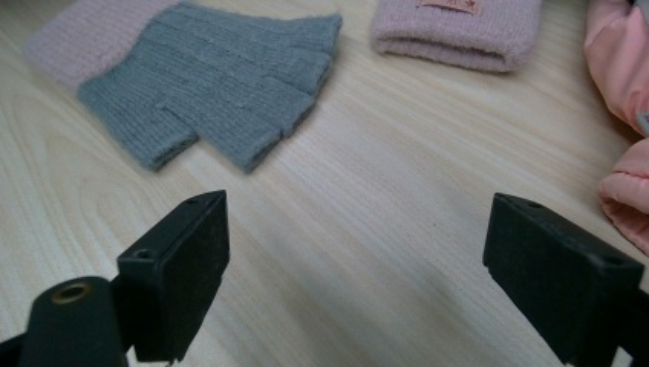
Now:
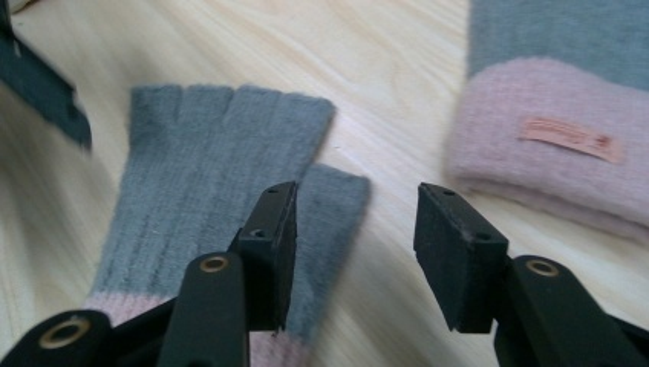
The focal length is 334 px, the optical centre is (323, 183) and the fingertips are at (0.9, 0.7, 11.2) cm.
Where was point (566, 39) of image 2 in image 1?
out of view
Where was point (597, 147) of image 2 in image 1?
[466, 6]
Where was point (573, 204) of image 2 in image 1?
[453, 46]
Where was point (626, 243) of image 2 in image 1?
[493, 77]
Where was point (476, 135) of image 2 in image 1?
[389, 8]
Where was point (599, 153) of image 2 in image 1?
[467, 9]
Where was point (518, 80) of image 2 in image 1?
out of view
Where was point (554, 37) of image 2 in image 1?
out of view
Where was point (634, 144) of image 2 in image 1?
[488, 5]
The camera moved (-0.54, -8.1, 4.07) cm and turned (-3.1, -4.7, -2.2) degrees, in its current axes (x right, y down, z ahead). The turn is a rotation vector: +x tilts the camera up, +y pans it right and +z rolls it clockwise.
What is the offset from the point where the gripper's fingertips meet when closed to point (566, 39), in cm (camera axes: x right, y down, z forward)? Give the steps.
Match in image 1: out of view, so can't triangulate
Estimated depth ≈ 13.7 cm
Right of the camera ≈ 10.1 cm
Down from the camera ≈ -6.0 cm
Offset = (right, down, depth) − fingertips = (10.1, -6.0, 13.7) − (0.9, 0.7, 11.2) = (9.2, -6.7, 2.5) cm
If I closed now, would that point be between the fingertips? no
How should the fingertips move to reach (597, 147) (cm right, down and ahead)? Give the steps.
Match in image 1: (466, 6)
Lens distortion: small
With the camera's turn undone = (466, 6) rotated by (3.1, 4.7, 2.2) degrees = (513, -19)
Shift in y = -19 − 147 = -166 px
Pixels from centre = -19 − 183 = -202 px
Depth = (focal length × move down − pixels from centre × move ahead) ÷ shift = (334 × (-8.1) − (-202) × 4.07) ÷ (-166) = (-2705.4 − (-822.14)) ÷ (-166) = -1883.26 ÷ (-166) = 11.3 cm
Right of the camera = (x − centre x) × depth ÷ focal length = (597 − 323) × 11.3 ÷ 334 = 9.3 cm
Down from the camera = (y − centre y) × depth ÷ focal length = (147 − 183) × 11.3 ÷ 334 = -1.2 cm
Offset = (right, down, depth) − fingertips = (9.3, -1.2, 11.3) − (0.9, 0.7, 11.2) = (8.4, -1.9, 0.1) cm
If I closed now, would that point be between the fingertips? no
